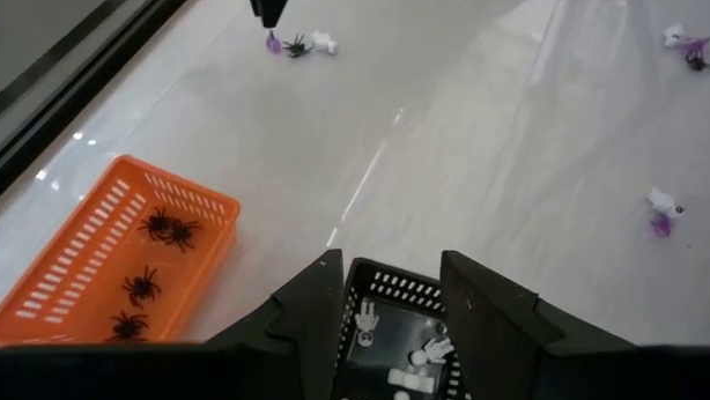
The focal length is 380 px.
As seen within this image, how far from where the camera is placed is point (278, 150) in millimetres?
375

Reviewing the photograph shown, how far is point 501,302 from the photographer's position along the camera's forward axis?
0.073 m

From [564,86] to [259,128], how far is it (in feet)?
1.141

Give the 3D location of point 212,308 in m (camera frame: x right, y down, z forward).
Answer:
(-0.119, 0.090, 0.313)

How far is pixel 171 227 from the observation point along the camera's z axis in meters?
0.332

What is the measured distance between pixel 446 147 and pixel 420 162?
3.4 centimetres

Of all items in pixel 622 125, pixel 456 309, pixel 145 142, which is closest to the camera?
pixel 456 309

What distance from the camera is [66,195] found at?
0.345 meters

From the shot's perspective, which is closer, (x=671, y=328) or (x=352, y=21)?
(x=671, y=328)

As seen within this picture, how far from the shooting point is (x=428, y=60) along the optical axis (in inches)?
16.96

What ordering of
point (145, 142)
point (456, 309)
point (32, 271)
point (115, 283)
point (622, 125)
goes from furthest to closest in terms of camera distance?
point (622, 125), point (145, 142), point (115, 283), point (32, 271), point (456, 309)

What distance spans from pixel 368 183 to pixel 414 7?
0.252m

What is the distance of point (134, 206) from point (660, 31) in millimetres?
641

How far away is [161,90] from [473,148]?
33.4 cm

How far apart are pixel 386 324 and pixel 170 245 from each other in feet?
0.650

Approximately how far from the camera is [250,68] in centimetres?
41.3

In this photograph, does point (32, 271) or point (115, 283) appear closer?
point (32, 271)

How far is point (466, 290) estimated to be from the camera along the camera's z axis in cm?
8.5

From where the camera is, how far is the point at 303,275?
0.087 metres

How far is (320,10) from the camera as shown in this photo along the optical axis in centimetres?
45.4

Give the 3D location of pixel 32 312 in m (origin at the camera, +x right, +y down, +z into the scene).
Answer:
(-0.233, 0.082, 0.271)

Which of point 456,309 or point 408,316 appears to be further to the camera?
point 408,316

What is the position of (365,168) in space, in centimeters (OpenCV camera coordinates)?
(1.1, -3.1, 37.2)
